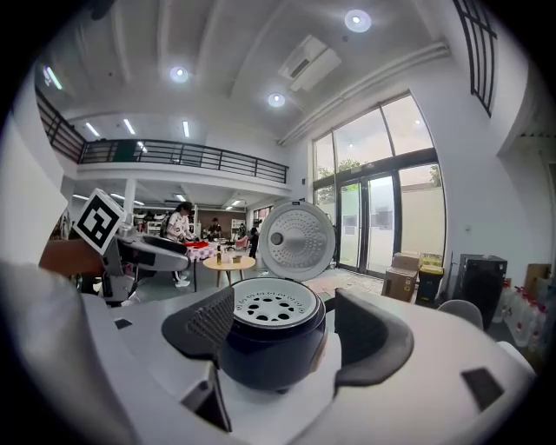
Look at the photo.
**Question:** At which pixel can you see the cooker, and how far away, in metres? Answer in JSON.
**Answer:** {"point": [269, 348], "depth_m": 0.18}

